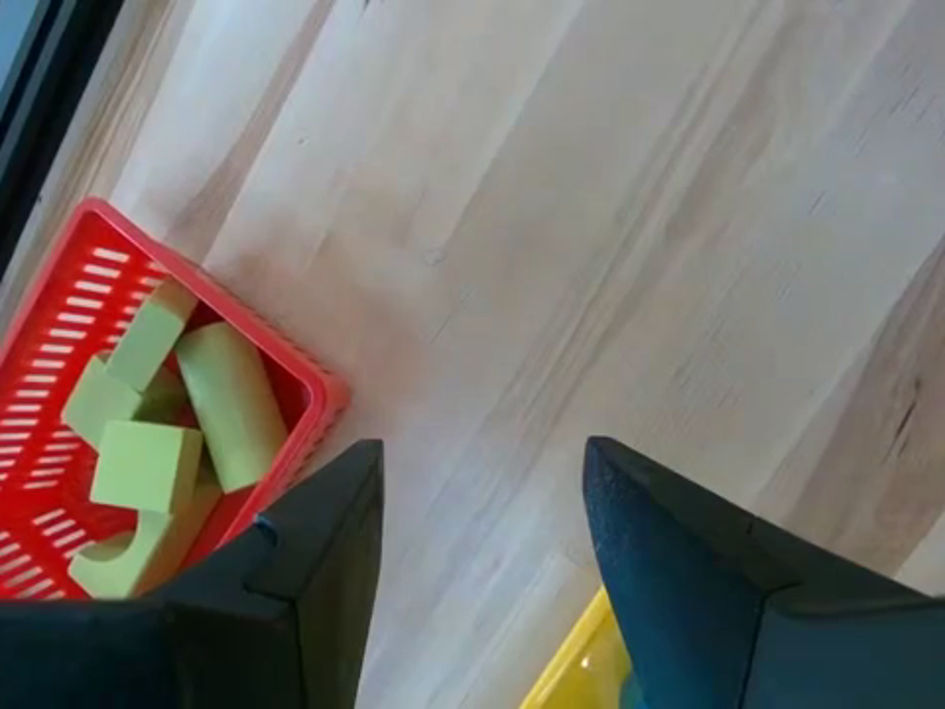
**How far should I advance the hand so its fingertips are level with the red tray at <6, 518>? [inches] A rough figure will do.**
The fingertips would draw even with the red tray at <6, 518> after a forward move of 5 inches.

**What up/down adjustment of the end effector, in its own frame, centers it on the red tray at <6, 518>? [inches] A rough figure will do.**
The TCP, moving up or down in gripper coordinates to center on the red tray at <6, 518>, needs to go 4 inches down.

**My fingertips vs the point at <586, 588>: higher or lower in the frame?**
The fingertips are higher in the frame.

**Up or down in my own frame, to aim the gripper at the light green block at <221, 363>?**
To aim directly at the light green block at <221, 363>, the end effector must shift, in its own frame, down.

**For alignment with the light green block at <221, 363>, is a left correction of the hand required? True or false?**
true

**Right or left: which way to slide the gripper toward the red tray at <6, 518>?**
The red tray at <6, 518> lies to the gripper's left.

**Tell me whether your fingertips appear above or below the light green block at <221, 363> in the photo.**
The fingertips appear below the light green block at <221, 363> in the photo.

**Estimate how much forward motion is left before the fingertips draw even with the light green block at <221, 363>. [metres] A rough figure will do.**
The along-axis distance from the fingertips to the light green block at <221, 363> works out to 0.13 metres.

